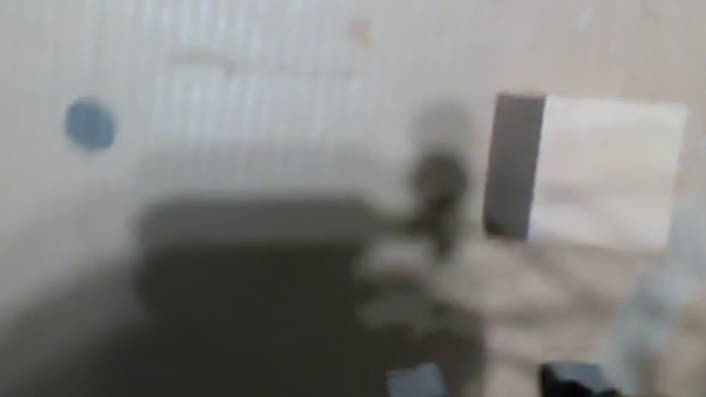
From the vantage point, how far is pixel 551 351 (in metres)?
0.430

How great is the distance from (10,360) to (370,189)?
0.577 feet

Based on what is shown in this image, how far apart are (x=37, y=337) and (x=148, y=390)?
0.054 meters

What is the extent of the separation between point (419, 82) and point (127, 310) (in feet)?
0.545

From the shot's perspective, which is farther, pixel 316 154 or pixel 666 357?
pixel 666 357

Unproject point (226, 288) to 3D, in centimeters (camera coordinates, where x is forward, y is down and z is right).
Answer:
(39.7, 4.1, -5.7)

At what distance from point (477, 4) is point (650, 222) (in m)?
0.122

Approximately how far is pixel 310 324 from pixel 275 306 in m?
0.018

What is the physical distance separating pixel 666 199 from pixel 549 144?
57 millimetres

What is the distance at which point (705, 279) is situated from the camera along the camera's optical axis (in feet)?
1.443

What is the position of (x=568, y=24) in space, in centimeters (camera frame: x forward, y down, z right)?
(40.8, -8.0, 10.0)

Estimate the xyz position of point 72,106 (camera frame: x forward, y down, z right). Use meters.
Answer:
(0.374, -0.039, -0.119)

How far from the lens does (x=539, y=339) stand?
428 millimetres

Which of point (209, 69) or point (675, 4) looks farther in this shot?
point (675, 4)

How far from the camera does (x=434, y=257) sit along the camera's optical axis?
1.355ft

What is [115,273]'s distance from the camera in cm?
38.8

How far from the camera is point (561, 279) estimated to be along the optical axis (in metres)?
0.426

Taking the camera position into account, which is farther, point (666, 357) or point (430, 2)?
point (666, 357)

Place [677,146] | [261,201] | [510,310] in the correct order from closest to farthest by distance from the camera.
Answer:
[677,146], [261,201], [510,310]

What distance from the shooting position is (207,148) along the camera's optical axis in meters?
0.387

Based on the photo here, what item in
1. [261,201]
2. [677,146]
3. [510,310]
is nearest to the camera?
[677,146]

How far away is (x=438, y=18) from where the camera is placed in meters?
0.396

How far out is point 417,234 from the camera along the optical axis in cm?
41.0
